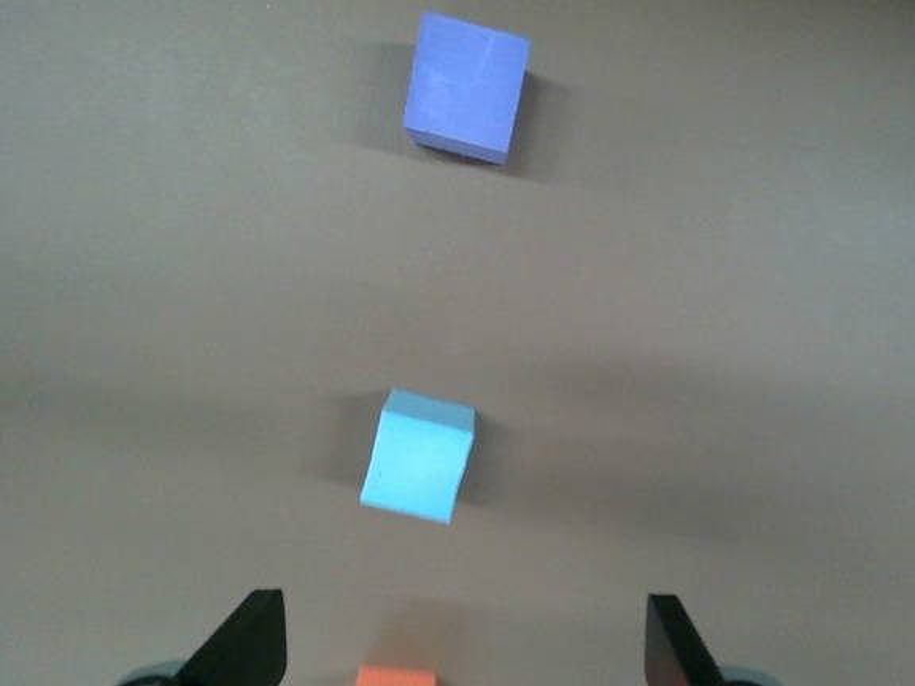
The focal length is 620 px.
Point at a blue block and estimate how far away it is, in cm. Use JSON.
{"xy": [467, 64], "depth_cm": 33.4}
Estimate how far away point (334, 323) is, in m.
0.419
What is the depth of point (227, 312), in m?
0.413
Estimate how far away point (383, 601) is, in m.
0.470
